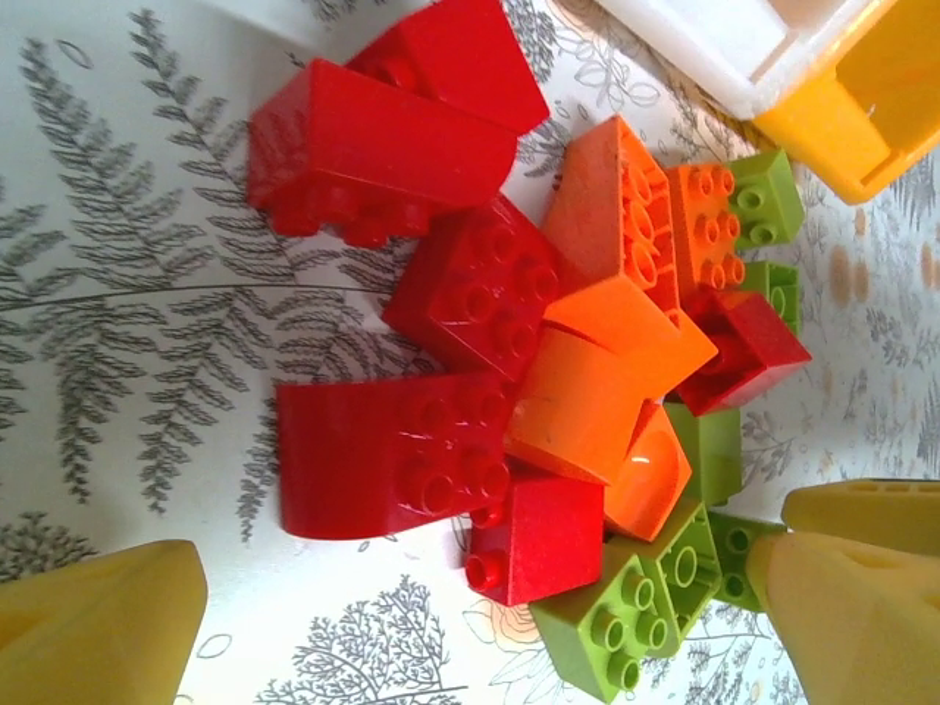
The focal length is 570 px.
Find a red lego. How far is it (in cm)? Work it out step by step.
Position in the image: (536, 544)
Endpoints: (528, 601), (545, 474)
Apparent span = sqrt((545 - 528)^2 + (601 - 474)^2) = 128 px
Actual span: about 3.3 cm
Depth = focal length * actual span / apparent span = 570 * 3.3 / 128 = 14.7 cm
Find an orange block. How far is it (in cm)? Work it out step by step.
Position in the image: (651, 481)
Endpoints: (625, 533), (672, 428)
Apparent span = sqrt((672 - 625)^2 + (533 - 428)^2) = 115 px
Actual span: about 3.7 cm
Depth = focal length * actual span / apparent span = 570 * 3.7 / 115 = 18.3 cm
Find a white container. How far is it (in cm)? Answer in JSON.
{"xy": [745, 50], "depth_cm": 18.3}
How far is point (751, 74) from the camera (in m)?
0.19
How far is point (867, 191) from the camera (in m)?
0.27
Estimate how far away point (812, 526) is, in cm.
23.6
